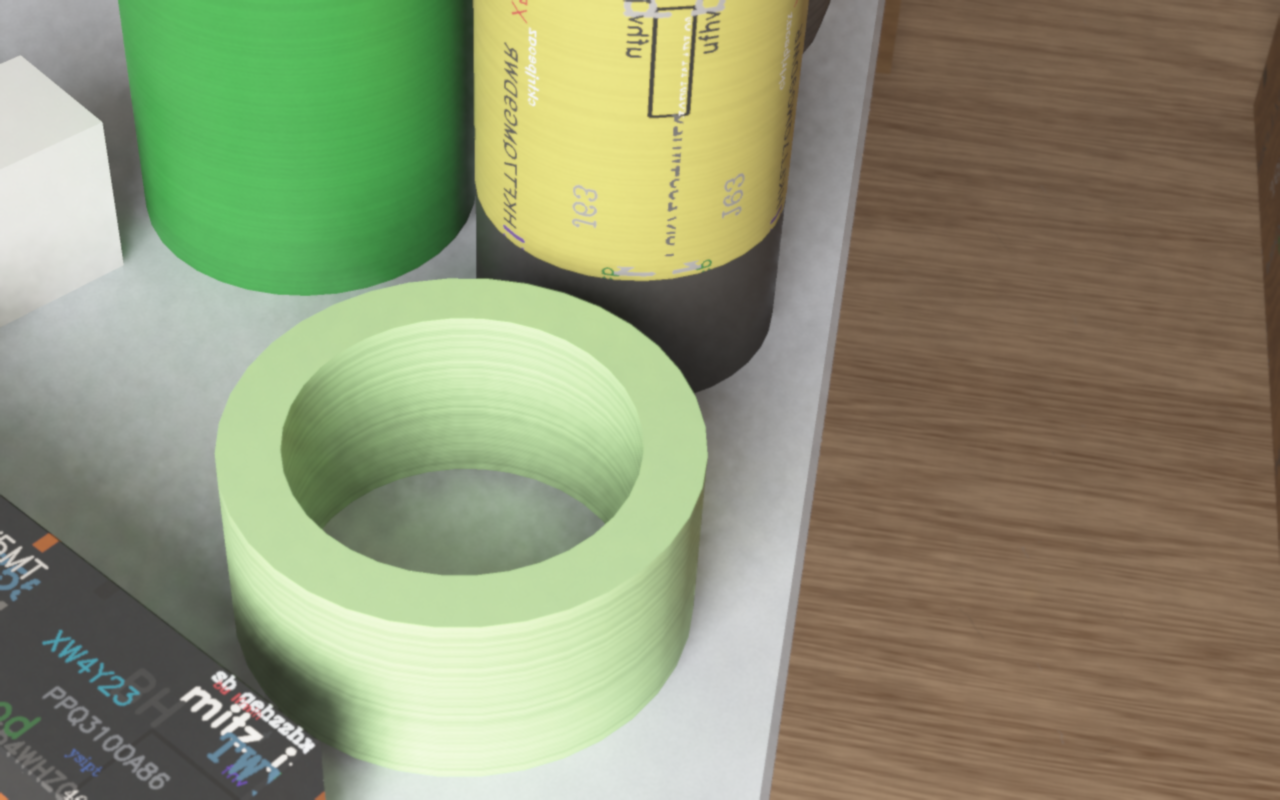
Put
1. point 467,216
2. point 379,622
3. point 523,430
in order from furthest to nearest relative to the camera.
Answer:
point 467,216 → point 523,430 → point 379,622

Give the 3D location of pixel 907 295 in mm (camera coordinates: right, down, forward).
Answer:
(177, -69, 1510)

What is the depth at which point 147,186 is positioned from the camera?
588mm

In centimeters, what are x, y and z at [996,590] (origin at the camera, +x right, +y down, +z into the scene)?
(20.7, 11.1, 132.6)

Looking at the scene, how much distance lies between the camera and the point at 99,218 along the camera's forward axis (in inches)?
22.48

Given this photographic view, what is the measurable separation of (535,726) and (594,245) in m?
0.117

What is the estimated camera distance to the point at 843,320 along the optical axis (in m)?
1.489

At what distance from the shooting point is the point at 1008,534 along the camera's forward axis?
1.359 m

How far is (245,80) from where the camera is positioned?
534mm

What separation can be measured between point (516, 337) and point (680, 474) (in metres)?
0.057

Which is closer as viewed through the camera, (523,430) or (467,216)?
(523,430)

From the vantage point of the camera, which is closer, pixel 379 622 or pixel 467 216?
pixel 379 622

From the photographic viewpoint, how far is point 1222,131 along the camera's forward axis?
1655mm

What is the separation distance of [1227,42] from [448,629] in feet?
4.649

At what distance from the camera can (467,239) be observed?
1.966 ft

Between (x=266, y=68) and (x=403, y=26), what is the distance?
0.110 ft

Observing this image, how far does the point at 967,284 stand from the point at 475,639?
1.111 meters

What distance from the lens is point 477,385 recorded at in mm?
520

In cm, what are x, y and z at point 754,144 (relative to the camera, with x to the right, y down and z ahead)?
(2.6, -5.8, 51.6)

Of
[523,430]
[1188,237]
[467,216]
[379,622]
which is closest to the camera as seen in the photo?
[379,622]

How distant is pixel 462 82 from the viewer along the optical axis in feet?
1.872

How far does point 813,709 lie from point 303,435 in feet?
2.613

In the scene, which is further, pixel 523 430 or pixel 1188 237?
pixel 1188 237
